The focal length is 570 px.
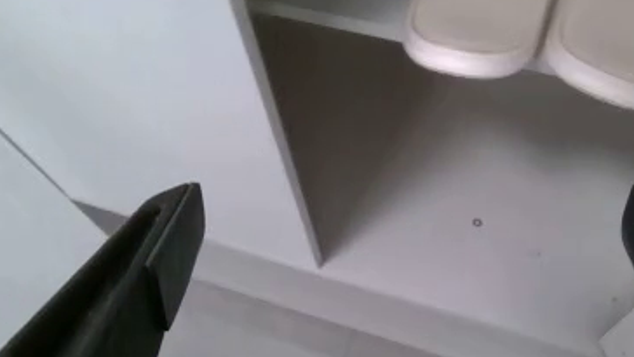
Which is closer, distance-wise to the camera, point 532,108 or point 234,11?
point 234,11

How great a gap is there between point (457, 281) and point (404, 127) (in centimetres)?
16.1

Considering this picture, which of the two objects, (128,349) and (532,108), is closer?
(128,349)

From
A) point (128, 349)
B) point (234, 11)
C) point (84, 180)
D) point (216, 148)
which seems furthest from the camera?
point (84, 180)

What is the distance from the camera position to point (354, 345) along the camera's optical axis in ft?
2.01

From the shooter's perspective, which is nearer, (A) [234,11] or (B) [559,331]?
(A) [234,11]

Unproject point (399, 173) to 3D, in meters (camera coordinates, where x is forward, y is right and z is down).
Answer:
(0.534, 0.079, -0.005)

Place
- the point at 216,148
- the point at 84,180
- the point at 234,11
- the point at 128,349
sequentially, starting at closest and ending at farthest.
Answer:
the point at 128,349 → the point at 234,11 → the point at 216,148 → the point at 84,180

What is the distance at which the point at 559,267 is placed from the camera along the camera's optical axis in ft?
1.53

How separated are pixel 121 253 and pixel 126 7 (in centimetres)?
21.7

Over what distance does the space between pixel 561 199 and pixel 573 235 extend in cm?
3.6

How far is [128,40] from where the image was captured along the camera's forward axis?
0.32m

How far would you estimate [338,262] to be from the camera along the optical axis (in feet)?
1.65

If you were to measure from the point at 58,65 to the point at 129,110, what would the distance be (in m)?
0.05

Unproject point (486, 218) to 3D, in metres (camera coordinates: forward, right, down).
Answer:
(0.499, 0.153, 0.035)

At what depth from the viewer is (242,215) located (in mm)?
450

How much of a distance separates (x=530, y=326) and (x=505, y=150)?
0.551ft

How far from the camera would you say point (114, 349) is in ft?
0.29

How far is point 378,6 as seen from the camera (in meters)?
0.34

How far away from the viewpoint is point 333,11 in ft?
1.13

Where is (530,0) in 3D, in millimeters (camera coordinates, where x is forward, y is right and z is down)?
(307, 116, -97)

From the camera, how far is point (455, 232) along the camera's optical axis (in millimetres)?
499

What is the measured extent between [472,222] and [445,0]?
0.24 metres
